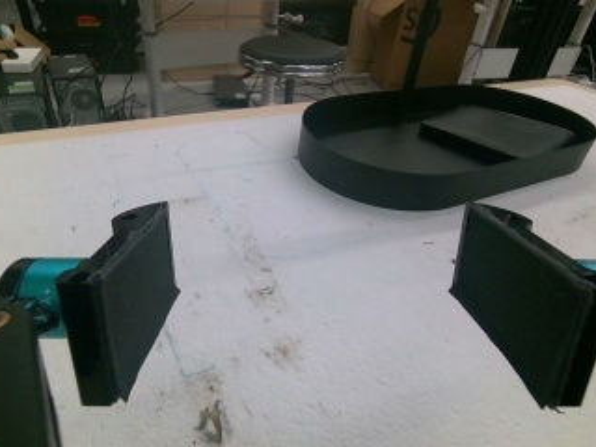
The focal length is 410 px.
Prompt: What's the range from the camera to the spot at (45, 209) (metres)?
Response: About 0.258 metres.

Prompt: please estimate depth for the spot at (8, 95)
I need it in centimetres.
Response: About 113.8 centimetres.

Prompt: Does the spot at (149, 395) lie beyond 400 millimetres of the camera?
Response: No.

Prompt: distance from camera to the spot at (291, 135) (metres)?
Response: About 0.396 metres.

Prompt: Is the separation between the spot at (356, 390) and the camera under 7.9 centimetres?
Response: No.

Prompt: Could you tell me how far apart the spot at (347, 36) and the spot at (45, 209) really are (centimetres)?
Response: About 262.8 centimetres.

